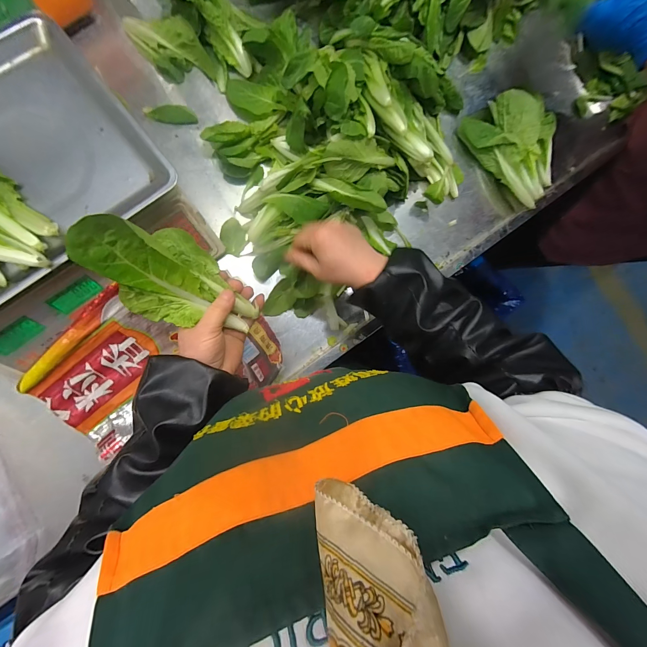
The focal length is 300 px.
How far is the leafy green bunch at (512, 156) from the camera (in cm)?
52.2
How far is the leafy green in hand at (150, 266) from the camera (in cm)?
30.9
